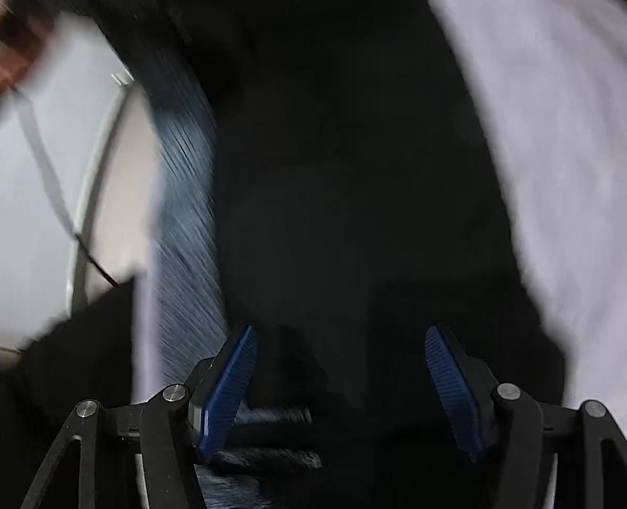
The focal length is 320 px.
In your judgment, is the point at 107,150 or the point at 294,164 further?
the point at 107,150

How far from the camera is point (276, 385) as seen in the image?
0.138 meters

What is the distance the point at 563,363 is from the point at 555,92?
0.226m

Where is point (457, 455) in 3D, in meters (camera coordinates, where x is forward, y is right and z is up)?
(0.119, 0.065, -0.096)

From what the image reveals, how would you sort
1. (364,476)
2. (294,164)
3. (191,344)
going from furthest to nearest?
(294,164), (191,344), (364,476)

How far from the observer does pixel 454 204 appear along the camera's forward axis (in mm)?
162

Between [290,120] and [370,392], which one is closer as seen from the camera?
[370,392]

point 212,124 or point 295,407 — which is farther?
point 212,124

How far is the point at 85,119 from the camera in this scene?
91.9 centimetres

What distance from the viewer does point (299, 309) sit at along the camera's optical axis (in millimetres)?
148

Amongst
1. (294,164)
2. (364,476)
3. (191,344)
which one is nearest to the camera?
(364,476)

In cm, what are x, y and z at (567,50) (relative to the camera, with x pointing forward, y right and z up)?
(21.7, 27.4, 22.6)

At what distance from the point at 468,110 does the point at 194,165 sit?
0.182 meters

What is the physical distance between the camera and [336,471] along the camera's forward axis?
123mm

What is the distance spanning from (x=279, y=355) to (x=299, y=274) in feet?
0.130

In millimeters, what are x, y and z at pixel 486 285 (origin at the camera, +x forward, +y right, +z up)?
(146, 87, -16)

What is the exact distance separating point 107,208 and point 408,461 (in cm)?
122.0

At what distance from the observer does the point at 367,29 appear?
0.704 ft

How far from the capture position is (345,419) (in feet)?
0.429

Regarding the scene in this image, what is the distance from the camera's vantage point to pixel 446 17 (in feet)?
0.761

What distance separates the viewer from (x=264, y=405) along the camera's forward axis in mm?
135

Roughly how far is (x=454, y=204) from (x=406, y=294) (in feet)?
0.189

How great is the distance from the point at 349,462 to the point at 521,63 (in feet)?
1.074
